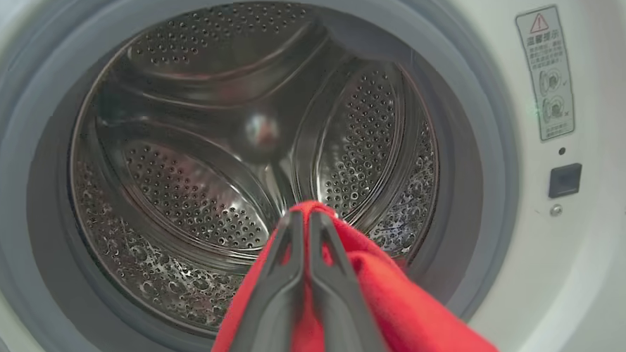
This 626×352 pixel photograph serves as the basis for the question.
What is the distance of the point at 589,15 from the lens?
0.585 feet

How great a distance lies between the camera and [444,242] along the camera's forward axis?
0.794 ft

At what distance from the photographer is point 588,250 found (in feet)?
0.761

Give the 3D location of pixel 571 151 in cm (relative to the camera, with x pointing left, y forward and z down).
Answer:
(-15.8, 21.2, -1.5)

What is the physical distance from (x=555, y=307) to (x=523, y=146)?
5.09 inches

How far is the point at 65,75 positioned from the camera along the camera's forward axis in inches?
6.64

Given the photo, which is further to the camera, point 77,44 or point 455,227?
point 455,227

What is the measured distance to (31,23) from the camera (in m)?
0.149

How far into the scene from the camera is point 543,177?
0.218 m

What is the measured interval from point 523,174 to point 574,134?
36 mm

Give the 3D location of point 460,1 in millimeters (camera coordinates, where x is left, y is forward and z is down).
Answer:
(-73, 172, -87)

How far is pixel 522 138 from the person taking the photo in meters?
0.208

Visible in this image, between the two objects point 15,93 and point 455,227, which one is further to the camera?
point 455,227

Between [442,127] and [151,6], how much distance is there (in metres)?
0.179

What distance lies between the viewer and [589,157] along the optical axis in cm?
21.3

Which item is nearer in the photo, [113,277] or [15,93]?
[15,93]

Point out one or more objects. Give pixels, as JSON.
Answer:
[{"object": "steel drum", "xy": [188, 194]}, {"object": "grey rubber gasket", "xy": [477, 181]}]

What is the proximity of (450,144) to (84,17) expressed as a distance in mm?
214
